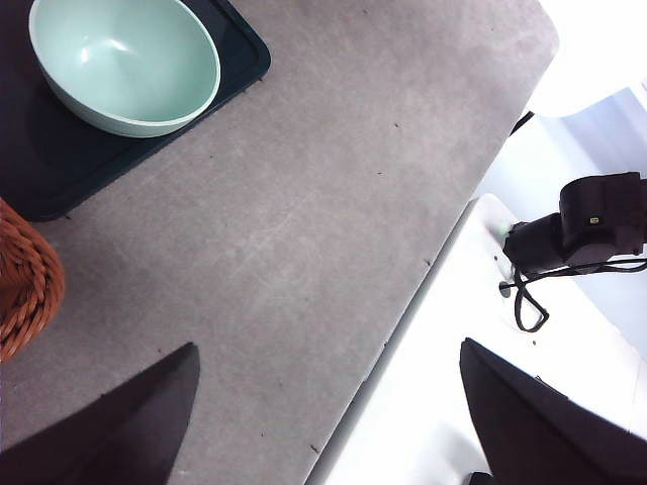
(1) Which direction along each gripper axis, and how far, to get the fingertips on the black tray at (x=57, y=161)?
Solution: Left: 19.0 cm / up: 1.3 cm / forward: 21.2 cm.
(2) What's the horizontal offset of the basket at (x=32, y=280) from the tool tip in this view?
Solution: Left: 15.9 cm.
